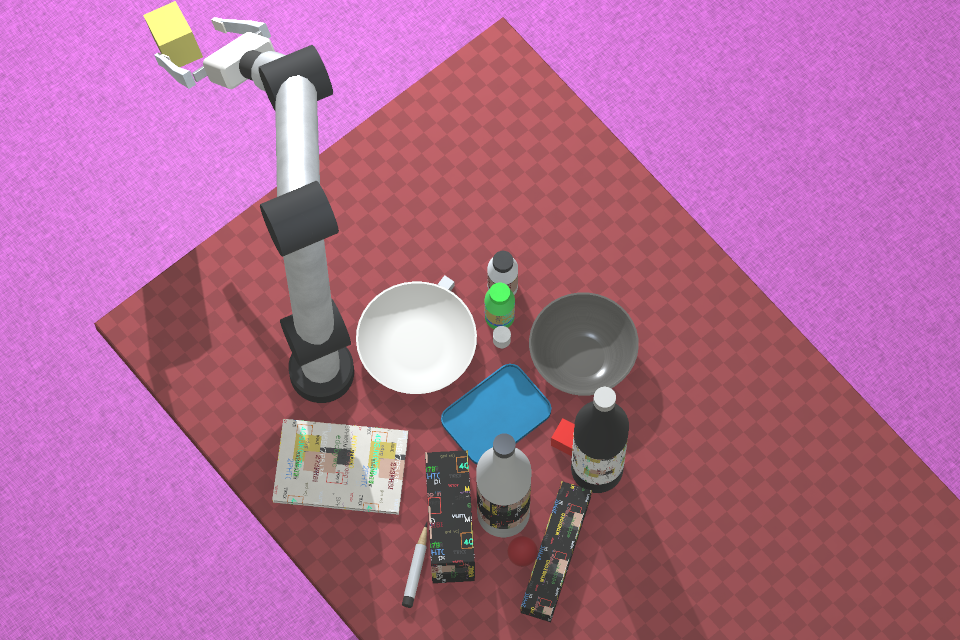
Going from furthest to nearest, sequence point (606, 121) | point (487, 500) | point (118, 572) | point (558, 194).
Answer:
point (606, 121) → point (118, 572) → point (558, 194) → point (487, 500)

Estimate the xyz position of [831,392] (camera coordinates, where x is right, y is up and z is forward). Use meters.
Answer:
(0.515, -0.106, 4.139)

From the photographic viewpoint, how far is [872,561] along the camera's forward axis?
4044mm

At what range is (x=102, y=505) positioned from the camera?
478.4 centimetres

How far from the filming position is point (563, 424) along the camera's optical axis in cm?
408.6

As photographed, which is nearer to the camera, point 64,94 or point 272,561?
point 272,561

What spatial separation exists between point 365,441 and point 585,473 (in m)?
0.330

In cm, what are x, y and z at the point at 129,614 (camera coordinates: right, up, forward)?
(-58.4, -49.1, 471.4)

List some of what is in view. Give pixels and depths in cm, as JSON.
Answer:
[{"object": "bottle", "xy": [503, 271], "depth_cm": 411.1}]

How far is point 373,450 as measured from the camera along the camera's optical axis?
13.444 feet

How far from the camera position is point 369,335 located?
13.638ft

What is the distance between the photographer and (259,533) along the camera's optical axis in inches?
187.58

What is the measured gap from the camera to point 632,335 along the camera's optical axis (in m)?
4.123

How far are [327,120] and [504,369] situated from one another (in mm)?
1040

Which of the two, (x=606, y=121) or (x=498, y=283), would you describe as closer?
(x=498, y=283)

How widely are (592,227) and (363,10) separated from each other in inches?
41.59

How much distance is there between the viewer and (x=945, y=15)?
5.119m

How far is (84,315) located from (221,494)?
1.348 ft
